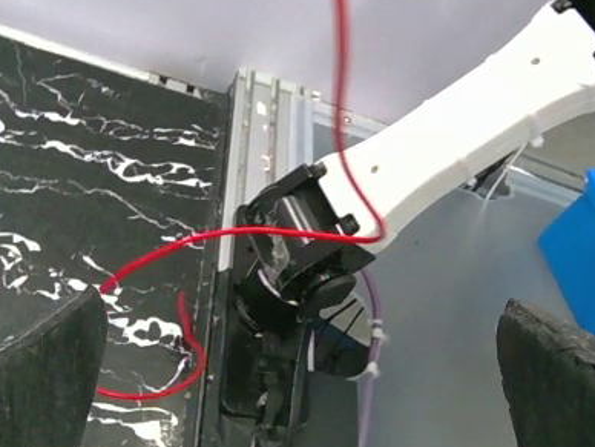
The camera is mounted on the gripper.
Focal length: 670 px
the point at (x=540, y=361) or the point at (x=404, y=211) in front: the point at (x=540, y=361)
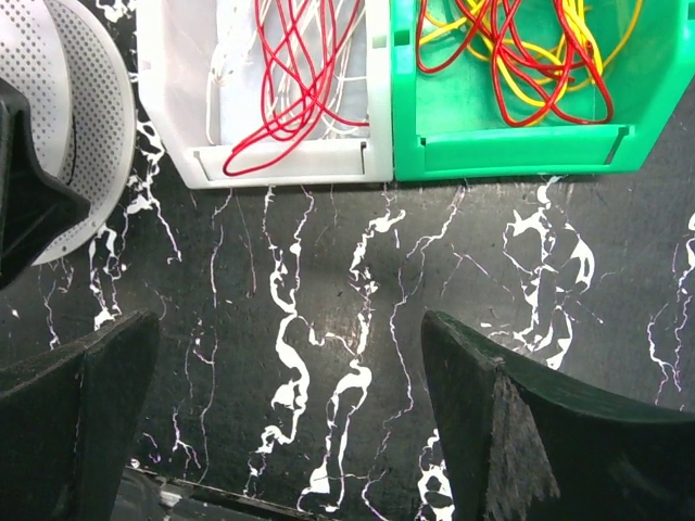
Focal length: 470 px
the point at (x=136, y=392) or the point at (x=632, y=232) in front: the point at (x=136, y=392)
